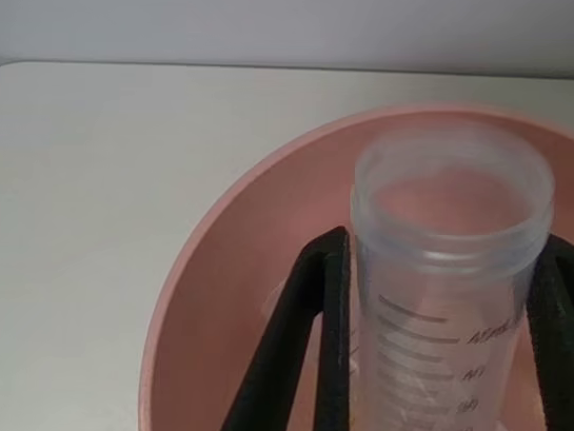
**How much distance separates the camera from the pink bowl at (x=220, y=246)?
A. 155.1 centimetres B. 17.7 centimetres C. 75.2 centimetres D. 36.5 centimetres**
B

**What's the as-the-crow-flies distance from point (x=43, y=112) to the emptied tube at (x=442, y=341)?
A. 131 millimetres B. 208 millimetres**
B

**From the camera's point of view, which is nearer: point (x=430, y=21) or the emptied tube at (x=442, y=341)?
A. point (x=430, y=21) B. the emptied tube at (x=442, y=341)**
B

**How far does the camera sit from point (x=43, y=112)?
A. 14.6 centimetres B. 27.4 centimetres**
B

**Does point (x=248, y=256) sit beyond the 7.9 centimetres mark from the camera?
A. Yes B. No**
A

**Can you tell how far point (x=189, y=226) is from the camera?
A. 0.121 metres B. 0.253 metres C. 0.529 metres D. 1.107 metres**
B

